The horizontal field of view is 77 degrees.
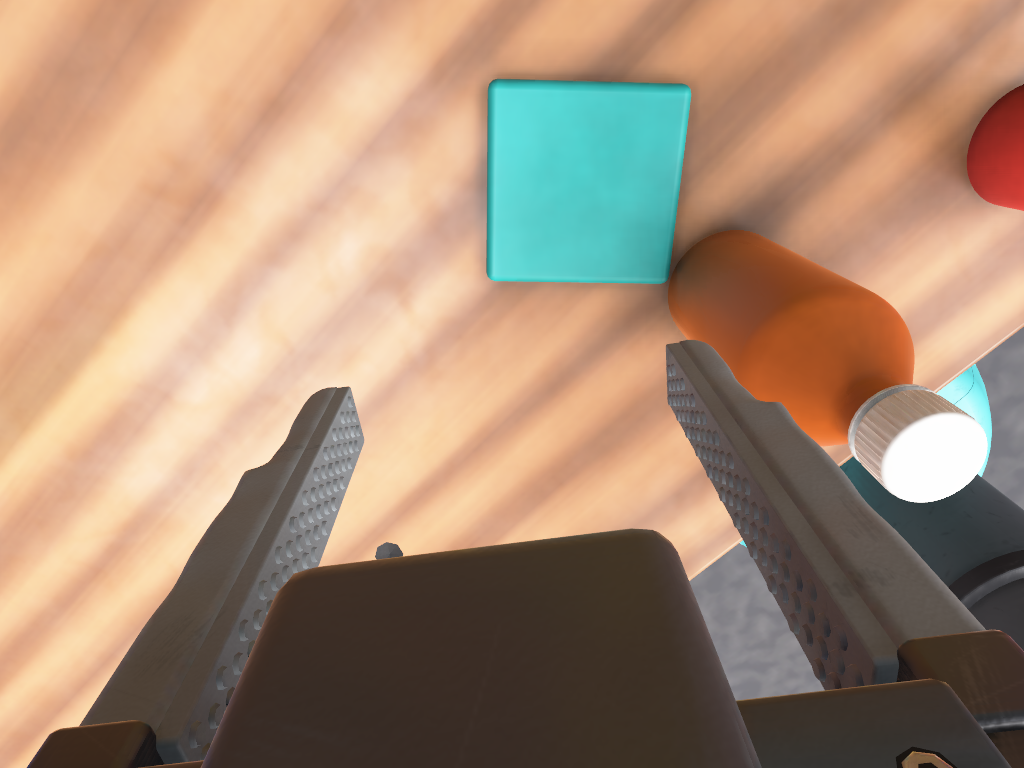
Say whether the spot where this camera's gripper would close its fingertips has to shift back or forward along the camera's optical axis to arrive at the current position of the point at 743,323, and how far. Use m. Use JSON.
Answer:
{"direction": "forward", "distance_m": 0.063}

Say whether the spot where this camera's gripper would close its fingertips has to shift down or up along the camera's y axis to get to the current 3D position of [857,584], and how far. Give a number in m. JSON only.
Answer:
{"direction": "down", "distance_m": 0.023}

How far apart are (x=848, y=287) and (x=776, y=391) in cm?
4.3

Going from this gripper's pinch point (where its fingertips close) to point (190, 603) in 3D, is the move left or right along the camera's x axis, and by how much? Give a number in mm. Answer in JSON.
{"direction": "left", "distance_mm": 48}

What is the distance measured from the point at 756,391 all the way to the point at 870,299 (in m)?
0.05

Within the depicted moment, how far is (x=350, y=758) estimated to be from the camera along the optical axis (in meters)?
0.04

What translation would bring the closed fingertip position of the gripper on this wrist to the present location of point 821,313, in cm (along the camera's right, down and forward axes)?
(10.1, -2.5, 4.0)

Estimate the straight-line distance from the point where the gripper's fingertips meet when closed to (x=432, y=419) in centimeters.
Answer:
18.8

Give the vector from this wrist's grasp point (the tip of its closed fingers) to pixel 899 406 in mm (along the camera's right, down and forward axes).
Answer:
(105, 4, 5)

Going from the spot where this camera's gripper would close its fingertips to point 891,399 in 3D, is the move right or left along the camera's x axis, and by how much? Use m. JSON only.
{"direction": "right", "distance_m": 0.105}

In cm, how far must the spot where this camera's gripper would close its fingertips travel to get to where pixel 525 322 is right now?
16.5

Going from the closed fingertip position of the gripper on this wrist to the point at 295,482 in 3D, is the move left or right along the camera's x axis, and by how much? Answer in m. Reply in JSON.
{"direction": "left", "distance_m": 0.042}

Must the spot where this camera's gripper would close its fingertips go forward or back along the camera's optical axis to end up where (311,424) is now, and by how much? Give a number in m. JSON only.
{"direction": "back", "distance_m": 0.021}

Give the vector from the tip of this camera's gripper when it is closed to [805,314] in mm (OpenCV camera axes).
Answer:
(97, -25, 42)

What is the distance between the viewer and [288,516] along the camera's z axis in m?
0.12

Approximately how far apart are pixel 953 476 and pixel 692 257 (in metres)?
0.16

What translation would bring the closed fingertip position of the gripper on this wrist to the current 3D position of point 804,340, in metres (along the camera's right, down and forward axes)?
(0.095, -0.017, 0.039)

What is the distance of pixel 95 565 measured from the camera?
1.263 ft

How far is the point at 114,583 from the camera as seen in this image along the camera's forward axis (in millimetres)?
391

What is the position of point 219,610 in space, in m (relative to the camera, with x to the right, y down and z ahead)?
(-0.043, 0.034, 0.095)
